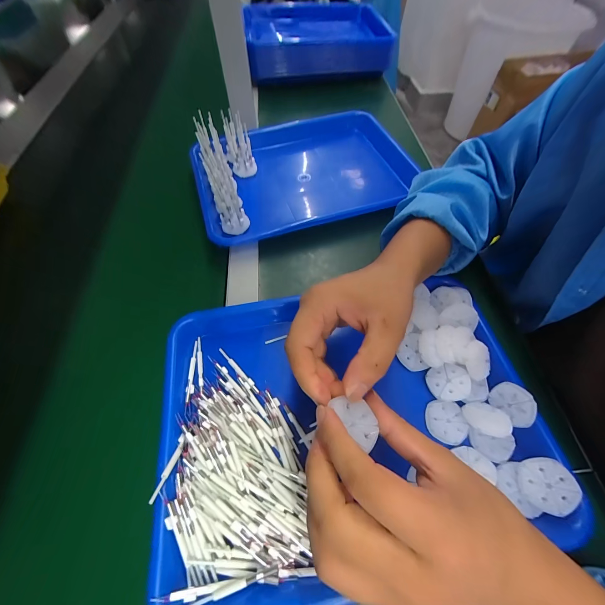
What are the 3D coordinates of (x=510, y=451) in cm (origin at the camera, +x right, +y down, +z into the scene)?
(18.4, 13.2, 24.8)

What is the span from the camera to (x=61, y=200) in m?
1.555

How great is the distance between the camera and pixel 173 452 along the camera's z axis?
23.7 centimetres

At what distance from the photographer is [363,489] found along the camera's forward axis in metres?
0.141

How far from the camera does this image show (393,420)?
19.3 centimetres

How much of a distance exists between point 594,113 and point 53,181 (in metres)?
2.055

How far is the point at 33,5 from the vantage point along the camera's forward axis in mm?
1049

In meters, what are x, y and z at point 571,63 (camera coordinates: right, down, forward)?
(1.271, -1.131, 1.322)

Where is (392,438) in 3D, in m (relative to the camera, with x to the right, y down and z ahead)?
(0.061, 0.092, 0.189)

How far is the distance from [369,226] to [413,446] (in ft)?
1.007

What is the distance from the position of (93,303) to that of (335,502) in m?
1.381

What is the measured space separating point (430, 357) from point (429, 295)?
0.081m

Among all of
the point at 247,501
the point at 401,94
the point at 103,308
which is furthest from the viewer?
the point at 401,94

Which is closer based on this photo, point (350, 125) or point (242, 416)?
point (242, 416)

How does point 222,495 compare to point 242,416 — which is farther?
point 242,416

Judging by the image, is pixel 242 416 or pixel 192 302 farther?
pixel 192 302

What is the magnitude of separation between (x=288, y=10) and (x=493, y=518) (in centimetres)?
99.6

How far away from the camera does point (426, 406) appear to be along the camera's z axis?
27.1cm

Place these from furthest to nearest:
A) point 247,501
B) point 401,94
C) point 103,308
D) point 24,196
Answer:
point 401,94 → point 24,196 → point 103,308 → point 247,501

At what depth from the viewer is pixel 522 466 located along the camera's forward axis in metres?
0.235

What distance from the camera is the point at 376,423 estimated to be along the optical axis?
19.3cm

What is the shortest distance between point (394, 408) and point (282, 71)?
0.699 metres

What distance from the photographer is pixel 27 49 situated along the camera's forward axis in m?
1.114
